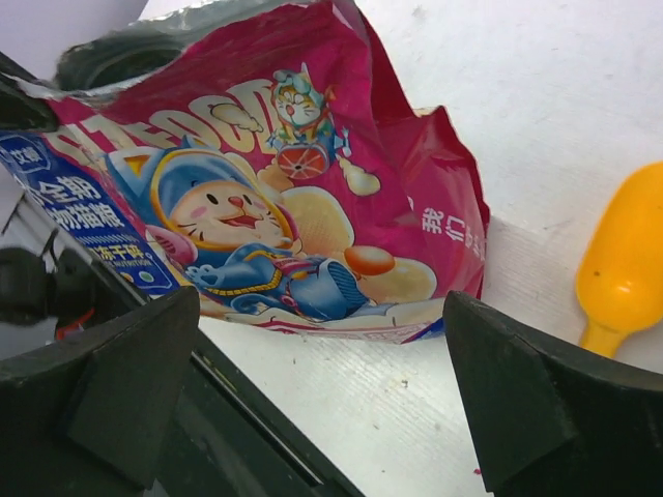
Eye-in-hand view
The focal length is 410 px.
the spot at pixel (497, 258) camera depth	36 cm
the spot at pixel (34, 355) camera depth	8 cm
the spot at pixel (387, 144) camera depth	17 cm
